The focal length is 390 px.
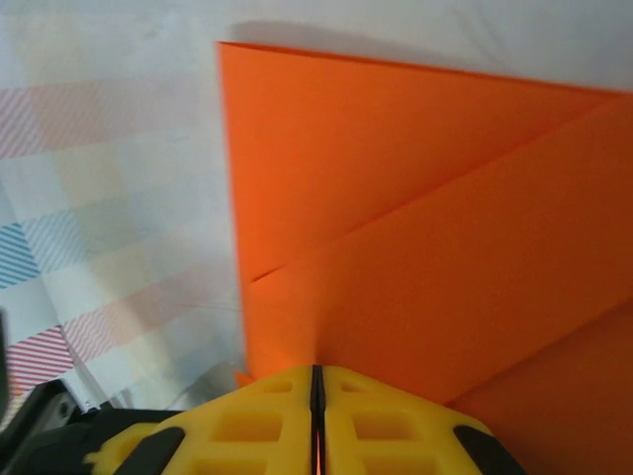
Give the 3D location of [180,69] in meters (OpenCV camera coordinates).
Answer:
(-0.033, -0.042, 0.096)

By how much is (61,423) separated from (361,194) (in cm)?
16.4

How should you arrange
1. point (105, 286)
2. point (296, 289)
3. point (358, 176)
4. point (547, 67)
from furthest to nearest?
point (105, 286) → point (296, 289) → point (358, 176) → point (547, 67)

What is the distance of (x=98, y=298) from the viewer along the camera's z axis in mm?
281

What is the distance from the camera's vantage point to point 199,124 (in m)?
0.098

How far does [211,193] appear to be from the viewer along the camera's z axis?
10.6 centimetres

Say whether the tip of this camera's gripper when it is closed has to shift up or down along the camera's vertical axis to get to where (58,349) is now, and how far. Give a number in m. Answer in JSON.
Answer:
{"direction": "down", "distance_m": 0.144}

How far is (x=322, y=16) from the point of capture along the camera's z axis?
6.1cm

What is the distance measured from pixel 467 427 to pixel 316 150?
0.052 metres

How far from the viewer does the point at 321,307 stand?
8.5 cm

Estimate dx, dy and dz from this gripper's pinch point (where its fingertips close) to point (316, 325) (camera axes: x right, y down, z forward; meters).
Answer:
(-0.001, -0.015, -0.004)

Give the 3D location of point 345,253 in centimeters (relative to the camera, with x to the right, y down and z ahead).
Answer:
(0.6, 0.3, 7.4)

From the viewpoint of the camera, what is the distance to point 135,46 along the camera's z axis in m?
0.108

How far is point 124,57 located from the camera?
116 millimetres

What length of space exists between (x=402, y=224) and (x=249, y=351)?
0.074m

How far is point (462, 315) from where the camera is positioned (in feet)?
0.197

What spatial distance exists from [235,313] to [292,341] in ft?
0.097

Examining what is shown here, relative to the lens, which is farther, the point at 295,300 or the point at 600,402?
the point at 295,300

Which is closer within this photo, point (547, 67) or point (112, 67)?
point (547, 67)

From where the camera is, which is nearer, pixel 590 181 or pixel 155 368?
pixel 590 181

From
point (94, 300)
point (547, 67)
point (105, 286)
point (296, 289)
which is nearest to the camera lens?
point (547, 67)

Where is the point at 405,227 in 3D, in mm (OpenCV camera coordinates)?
(15, -2, 62)

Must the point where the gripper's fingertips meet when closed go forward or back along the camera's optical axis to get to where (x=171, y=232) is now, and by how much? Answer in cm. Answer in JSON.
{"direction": "forward", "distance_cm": 4.3}

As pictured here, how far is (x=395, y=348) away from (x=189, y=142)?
75 mm

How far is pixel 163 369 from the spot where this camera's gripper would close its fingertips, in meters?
0.150

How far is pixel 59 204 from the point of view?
266 millimetres
